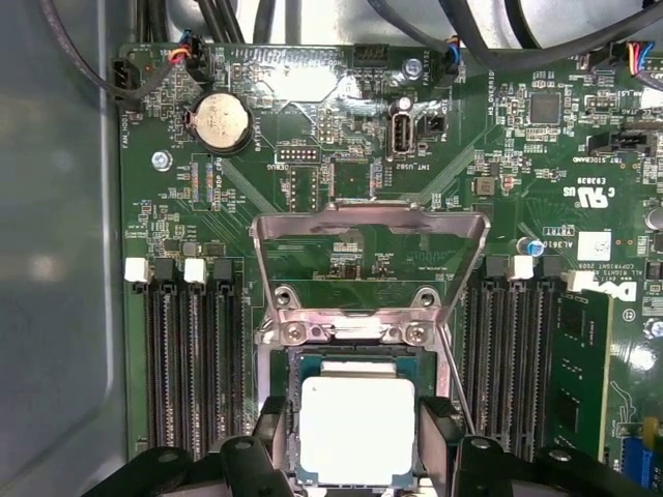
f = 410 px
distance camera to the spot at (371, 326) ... 0.159 metres
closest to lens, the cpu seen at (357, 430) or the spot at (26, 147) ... the spot at (26, 147)
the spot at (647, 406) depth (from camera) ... 0.169 metres
